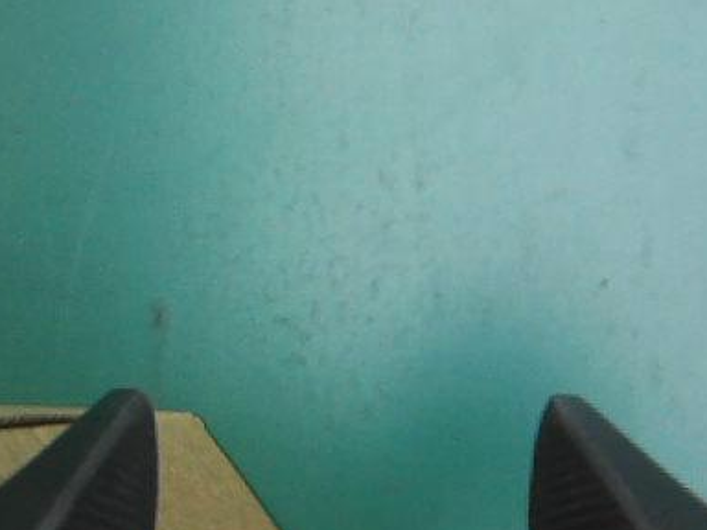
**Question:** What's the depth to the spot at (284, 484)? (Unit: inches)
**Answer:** Approximately 10.6 inches.

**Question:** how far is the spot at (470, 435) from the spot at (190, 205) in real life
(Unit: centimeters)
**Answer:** Approximately 10.9 centimeters.

